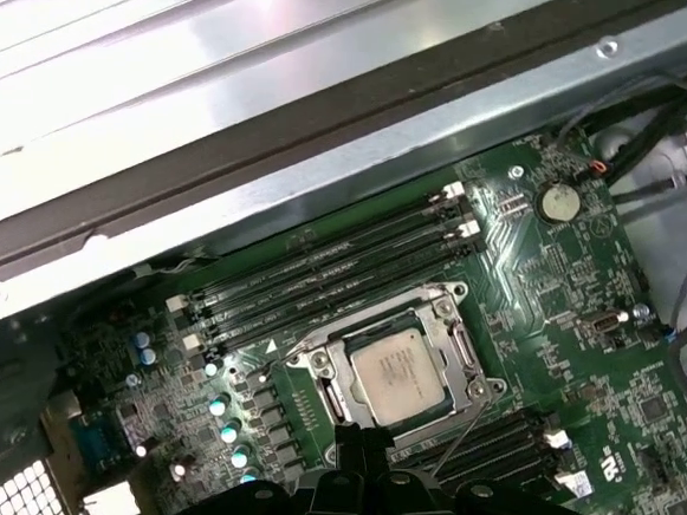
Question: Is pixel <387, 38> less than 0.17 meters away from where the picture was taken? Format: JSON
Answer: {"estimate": false}

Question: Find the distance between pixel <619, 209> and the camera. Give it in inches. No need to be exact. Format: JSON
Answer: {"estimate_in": 11}

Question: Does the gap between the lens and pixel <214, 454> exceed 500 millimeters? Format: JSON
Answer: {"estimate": false}

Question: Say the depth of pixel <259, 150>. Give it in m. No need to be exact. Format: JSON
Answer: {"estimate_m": 0.10}

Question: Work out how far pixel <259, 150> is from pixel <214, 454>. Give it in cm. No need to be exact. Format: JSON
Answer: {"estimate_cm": 20}

